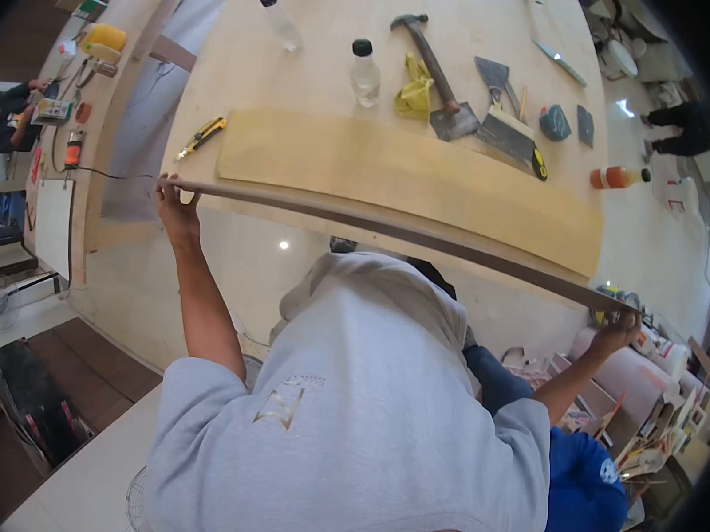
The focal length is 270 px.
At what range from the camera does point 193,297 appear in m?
0.382

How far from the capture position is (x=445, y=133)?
1.698 feet

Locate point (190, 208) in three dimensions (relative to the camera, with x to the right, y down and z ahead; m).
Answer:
(-0.345, -0.126, 0.491)

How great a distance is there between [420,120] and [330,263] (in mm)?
369

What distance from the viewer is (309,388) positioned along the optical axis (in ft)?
0.781

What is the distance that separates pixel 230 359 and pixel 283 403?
0.184 m

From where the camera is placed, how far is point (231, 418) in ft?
0.657

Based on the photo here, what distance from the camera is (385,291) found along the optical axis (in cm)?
38.2

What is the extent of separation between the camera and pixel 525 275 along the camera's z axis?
0.468 m

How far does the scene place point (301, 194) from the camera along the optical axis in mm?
546

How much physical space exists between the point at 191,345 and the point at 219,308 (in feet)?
0.258

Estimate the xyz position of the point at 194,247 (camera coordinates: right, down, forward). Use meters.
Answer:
(-0.299, -0.037, 0.446)

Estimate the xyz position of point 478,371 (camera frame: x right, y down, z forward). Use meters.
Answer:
(0.555, 0.456, 1.045)

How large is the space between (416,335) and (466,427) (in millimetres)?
136

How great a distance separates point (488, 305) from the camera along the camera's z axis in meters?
1.374

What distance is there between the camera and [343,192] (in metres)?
0.537
